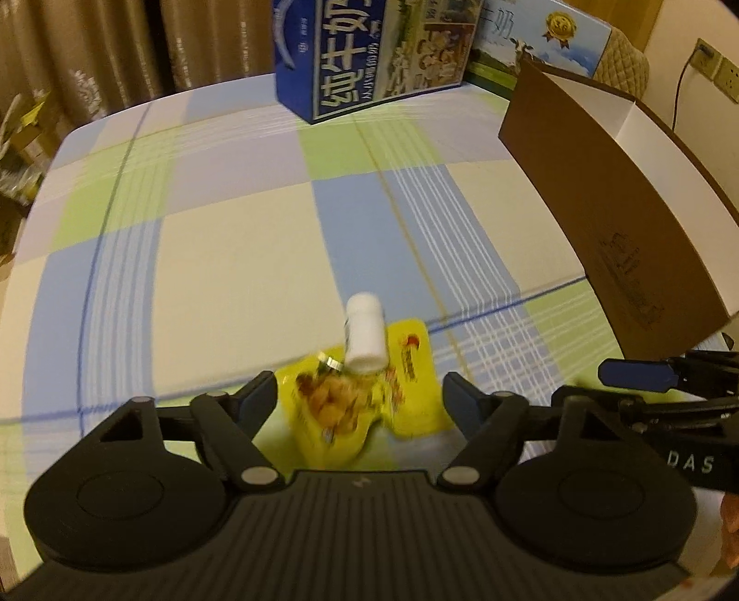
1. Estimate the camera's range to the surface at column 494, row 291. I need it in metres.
0.269 metres
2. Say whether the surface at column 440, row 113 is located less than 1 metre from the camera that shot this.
yes
